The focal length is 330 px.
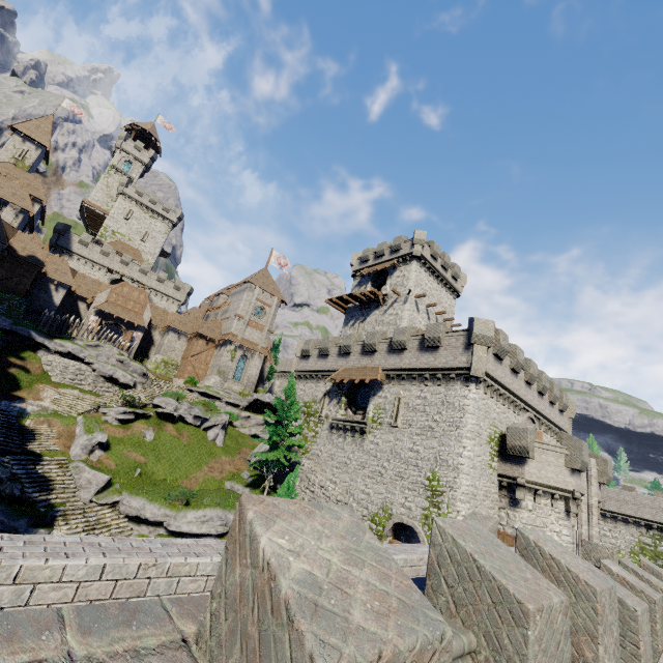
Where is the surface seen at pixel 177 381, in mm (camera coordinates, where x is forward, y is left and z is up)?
(42594, 19766, -6456)

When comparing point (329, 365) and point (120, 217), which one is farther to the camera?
point (120, 217)

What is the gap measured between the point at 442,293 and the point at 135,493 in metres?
36.7

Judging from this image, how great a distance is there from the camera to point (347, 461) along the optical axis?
26.4 meters

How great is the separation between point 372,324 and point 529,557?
109ft

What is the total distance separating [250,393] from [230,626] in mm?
45800

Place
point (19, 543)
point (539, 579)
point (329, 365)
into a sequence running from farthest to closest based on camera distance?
point (329, 365) → point (19, 543) → point (539, 579)

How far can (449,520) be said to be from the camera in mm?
4609

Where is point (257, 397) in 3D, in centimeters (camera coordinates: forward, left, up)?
(4222, 943, -838)

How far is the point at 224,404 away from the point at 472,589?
41167mm

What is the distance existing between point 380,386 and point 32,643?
25856mm

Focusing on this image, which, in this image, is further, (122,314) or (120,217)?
(120,217)

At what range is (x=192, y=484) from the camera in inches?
1091

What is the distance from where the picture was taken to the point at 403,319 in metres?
35.7

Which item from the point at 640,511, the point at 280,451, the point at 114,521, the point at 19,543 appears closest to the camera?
the point at 19,543

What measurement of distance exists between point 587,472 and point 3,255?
55007 mm

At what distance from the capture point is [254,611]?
2.08 meters

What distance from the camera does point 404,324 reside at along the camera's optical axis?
3544 centimetres

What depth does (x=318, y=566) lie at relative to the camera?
2.33 metres

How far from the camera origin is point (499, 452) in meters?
22.8

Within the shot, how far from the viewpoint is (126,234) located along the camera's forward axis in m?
61.3

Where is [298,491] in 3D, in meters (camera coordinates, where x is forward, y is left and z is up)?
(27.97, 2.75, -13.50)

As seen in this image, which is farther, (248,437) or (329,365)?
(248,437)
